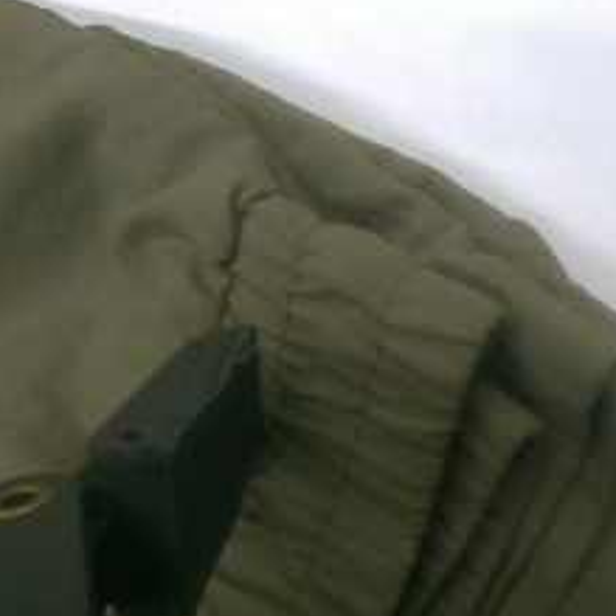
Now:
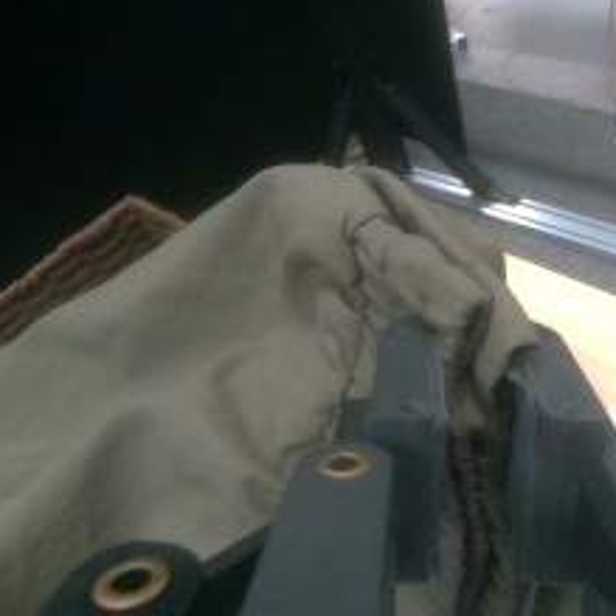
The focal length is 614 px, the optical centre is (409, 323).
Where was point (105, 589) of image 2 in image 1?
on the gripper
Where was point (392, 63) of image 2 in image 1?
out of view
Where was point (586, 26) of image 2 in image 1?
out of view
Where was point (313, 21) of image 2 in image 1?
out of view
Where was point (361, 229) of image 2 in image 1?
moved
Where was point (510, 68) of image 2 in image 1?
out of view
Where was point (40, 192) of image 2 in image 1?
out of view
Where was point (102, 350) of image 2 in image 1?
moved
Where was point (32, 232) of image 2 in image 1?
out of view
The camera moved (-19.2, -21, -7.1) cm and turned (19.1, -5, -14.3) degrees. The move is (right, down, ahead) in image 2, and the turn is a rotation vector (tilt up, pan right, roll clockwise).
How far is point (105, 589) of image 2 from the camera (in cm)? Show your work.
In image 1: it moves with the camera, so can't triangulate
Depth by eye ≈ 5.6 cm
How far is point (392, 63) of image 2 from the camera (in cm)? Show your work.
In image 1: out of view, so can't triangulate
Depth by eye ≈ 140.0 cm
